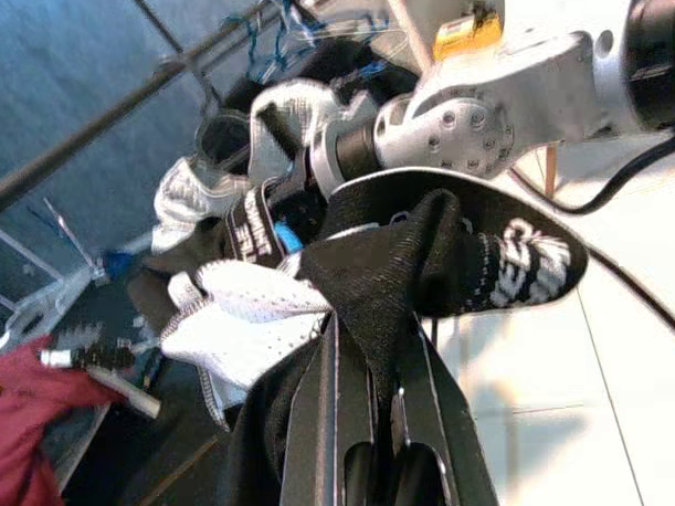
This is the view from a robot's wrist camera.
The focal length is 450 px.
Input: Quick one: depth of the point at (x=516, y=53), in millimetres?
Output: 198 millimeters
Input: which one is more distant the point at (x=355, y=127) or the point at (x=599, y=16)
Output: the point at (x=355, y=127)
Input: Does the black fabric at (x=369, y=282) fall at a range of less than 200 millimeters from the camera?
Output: yes
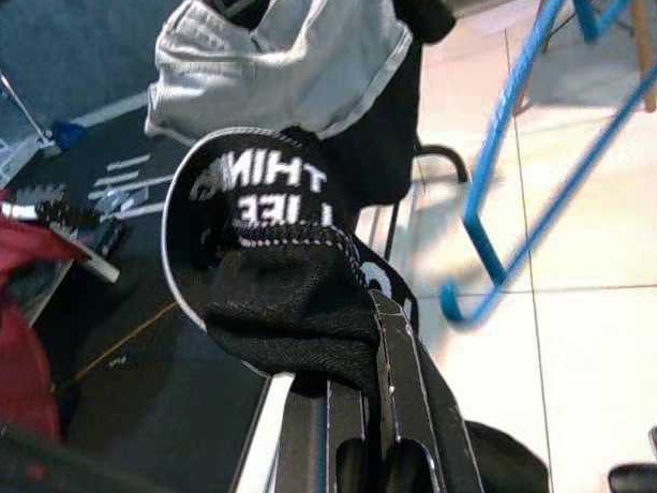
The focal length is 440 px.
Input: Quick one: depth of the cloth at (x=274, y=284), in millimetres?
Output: 89 millimeters
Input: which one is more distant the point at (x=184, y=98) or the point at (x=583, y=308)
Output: the point at (x=583, y=308)
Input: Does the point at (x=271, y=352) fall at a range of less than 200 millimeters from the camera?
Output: yes
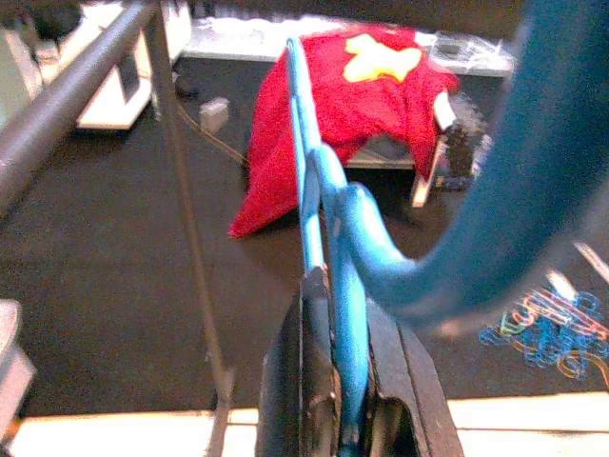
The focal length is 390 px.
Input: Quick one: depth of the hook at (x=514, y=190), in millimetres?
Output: 54 millimeters
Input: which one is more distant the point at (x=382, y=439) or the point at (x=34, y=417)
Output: the point at (x=34, y=417)
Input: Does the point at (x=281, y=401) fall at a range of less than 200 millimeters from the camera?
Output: yes
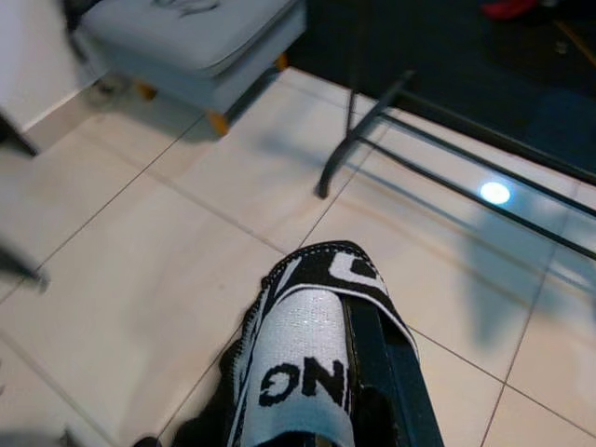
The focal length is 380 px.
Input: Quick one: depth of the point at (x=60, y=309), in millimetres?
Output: 908 millimeters
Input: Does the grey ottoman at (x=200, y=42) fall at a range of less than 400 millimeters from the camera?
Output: no
